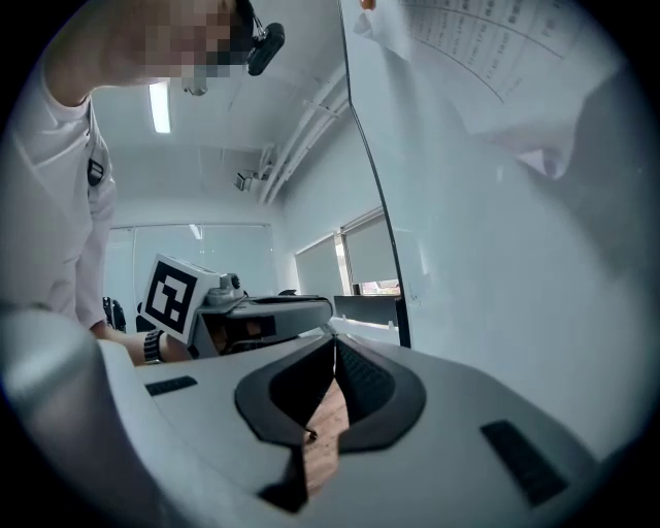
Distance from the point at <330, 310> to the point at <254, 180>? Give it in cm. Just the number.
286
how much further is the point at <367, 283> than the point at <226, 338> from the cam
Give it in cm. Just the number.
148
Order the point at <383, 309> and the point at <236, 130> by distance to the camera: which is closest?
point at <383, 309>
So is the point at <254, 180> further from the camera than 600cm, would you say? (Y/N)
N
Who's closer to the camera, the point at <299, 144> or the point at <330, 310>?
point at <330, 310>
